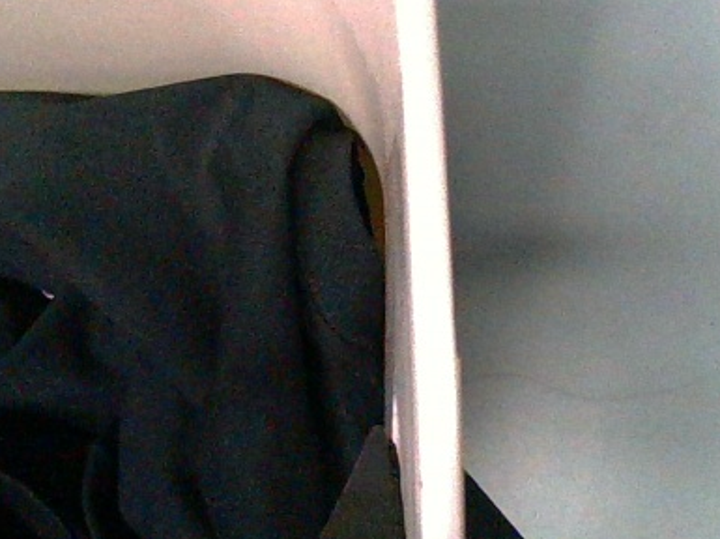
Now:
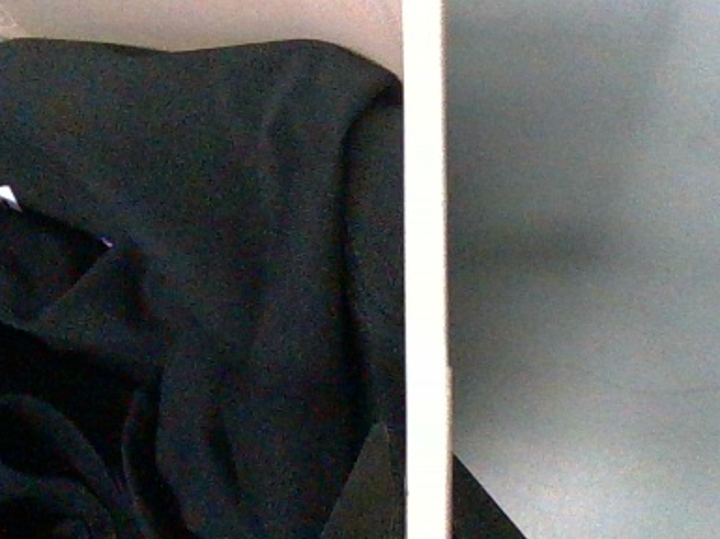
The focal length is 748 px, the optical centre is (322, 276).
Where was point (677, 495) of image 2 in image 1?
[646, 504]
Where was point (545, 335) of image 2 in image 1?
[493, 345]
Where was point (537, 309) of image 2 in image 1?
[483, 318]
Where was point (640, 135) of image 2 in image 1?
[578, 123]
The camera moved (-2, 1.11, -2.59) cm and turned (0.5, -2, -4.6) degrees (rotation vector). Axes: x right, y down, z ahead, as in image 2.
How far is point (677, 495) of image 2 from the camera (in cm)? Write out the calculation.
Same point in image 1: (646, 504)
Lens distortion: small
Without the rotation = (646, 504) rotated by (-0.5, 2, 4.6) degrees = (658, 542)
Disparity in y = 542 - 495 = 47 px
Pixels from centre = 542 - 276 = 266 px
Depth = (focal length * move down - pixels from centre * move ahead) / disparity = (748 * 1.11 - 266 * (-2.59)) / 47 = (830.28 - (-688.94)) / 47 = 1519.22 / 47 = 32.3 cm
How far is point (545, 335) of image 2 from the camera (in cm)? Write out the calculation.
Same point in image 1: (493, 345)
Lens distortion: small
Without the rotation = (493, 345) rotated by (-0.5, 2, 4.6) degrees = (514, 367)
Disparity in y = 367 - 335 = 32 px
Pixels from centre = 367 - 276 = 91 px
Depth = (focal length * move down - pixels from centre * move ahead) / disparity = (748 * 1.11 - 91 * (-2.59)) / 32 = (830.28 - (-235.69)) / 32 = 1065.97 / 32 = 33.3 cm
